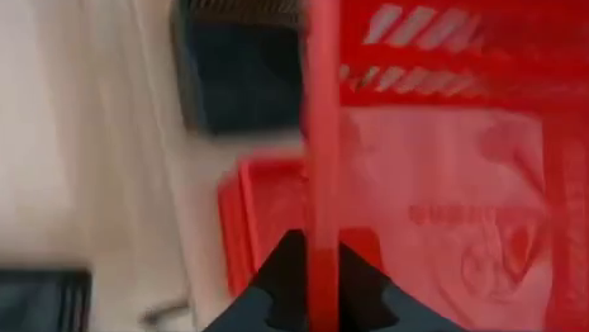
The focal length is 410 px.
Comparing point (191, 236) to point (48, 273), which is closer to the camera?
point (191, 236)

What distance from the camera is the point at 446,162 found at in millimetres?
171

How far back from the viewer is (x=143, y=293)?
392 millimetres

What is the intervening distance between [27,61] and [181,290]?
26.5 cm

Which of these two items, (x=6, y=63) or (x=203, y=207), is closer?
(x=203, y=207)

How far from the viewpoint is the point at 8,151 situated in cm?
33.5

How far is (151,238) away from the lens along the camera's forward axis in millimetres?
404

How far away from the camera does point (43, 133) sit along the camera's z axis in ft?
1.166

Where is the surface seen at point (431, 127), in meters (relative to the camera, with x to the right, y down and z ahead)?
(0.054, -0.015, 0.171)

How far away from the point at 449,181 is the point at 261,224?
0.452 ft

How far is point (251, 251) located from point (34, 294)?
0.216m

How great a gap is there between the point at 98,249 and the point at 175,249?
7.8cm

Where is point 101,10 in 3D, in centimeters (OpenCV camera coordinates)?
(-19.4, -15.6, 40.4)

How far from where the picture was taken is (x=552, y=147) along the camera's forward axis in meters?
0.184

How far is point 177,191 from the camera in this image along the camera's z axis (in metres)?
0.296

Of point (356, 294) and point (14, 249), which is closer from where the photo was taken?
point (356, 294)

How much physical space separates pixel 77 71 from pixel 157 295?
0.234 m

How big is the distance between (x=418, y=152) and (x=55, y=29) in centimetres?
36.5

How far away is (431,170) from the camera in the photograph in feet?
0.555

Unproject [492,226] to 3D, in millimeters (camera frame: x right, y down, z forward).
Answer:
(80, 25, 174)

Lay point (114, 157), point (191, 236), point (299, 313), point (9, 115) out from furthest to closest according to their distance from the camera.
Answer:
point (114, 157)
point (9, 115)
point (191, 236)
point (299, 313)

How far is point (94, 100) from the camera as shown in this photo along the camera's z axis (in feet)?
1.272

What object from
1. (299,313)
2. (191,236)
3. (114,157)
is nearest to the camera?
(299,313)
